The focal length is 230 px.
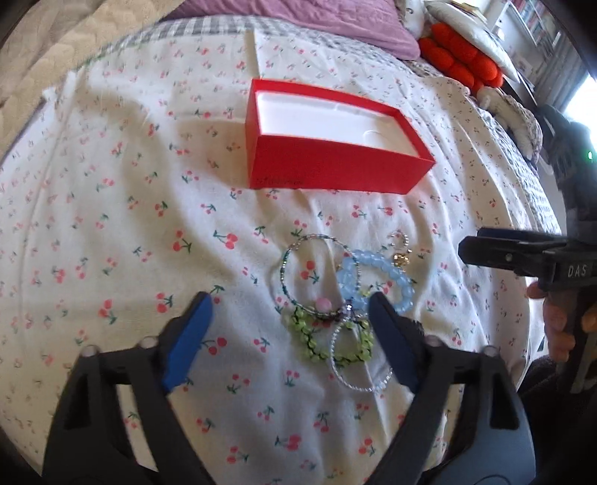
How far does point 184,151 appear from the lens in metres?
0.164

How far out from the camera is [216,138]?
0.199 m

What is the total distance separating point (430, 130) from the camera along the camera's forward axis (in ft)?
1.037

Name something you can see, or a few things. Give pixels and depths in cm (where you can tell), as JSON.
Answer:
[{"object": "clear bead bracelet", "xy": [350, 384]}, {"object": "silver ring", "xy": [402, 235]}, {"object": "green bracelet", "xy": [307, 337]}, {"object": "thin beaded hoop", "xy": [298, 257]}, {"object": "open red box", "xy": [328, 168], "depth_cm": 17.7}, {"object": "orange cushion", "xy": [463, 60]}]

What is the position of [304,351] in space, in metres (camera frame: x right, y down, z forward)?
(0.011, 0.078, 0.140)

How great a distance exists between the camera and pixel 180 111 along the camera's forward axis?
199 millimetres

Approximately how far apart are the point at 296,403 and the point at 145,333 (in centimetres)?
10.8

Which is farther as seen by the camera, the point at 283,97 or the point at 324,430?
the point at 283,97

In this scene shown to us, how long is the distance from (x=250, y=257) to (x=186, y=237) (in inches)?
1.88

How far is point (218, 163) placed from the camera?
18.8 centimetres

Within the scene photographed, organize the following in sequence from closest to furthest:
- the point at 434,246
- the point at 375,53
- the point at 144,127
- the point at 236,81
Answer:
1. the point at 144,127
2. the point at 434,246
3. the point at 236,81
4. the point at 375,53

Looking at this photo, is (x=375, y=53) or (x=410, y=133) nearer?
(x=410, y=133)

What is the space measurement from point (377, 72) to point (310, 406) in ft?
1.645

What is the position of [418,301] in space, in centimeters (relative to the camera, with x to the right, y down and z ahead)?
(11.8, 6.0, 17.8)

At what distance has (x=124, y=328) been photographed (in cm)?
11.3

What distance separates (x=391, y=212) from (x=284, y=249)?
116mm

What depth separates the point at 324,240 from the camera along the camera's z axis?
177 mm

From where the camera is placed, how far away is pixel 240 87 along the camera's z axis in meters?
0.238
